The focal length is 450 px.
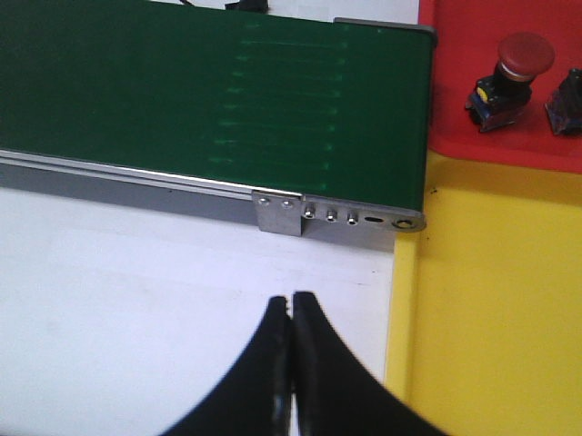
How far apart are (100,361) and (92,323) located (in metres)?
0.03

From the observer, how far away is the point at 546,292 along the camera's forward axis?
32.3 centimetres

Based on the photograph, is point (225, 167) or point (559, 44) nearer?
point (225, 167)

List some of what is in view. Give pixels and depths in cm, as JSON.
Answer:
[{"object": "red tray", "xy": [455, 109], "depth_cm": 38.8}, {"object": "yellow tray", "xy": [500, 301], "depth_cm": 32.1}]

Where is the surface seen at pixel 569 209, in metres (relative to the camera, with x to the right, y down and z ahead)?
(0.216, 0.001, 0.347)

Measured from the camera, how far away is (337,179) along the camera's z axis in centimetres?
28.9

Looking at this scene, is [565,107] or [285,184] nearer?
[285,184]

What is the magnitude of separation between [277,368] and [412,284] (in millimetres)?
238

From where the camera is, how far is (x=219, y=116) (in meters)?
0.31

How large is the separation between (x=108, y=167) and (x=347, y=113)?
0.17 meters

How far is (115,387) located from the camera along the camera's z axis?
309 mm

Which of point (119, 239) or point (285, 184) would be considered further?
point (119, 239)

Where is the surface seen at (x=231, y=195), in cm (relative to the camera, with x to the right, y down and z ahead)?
(-3.8, -0.8, 30.1)

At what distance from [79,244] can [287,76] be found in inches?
8.13

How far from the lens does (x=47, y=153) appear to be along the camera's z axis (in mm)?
304

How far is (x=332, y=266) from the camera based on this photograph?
33.8cm

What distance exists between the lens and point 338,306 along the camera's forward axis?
326 millimetres

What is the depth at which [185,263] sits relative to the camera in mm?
343
